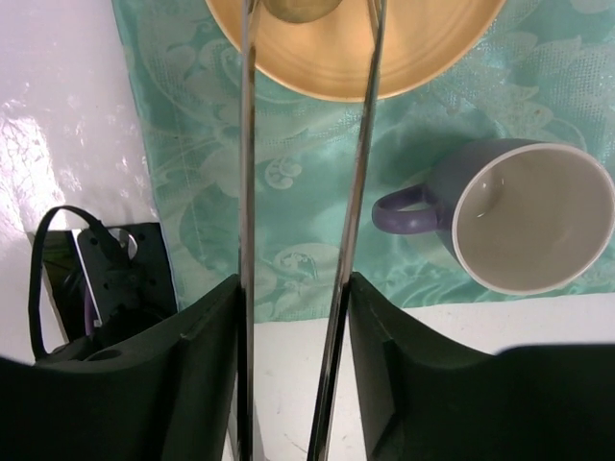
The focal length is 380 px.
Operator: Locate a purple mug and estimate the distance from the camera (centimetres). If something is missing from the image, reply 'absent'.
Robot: 533,216, 23 cm
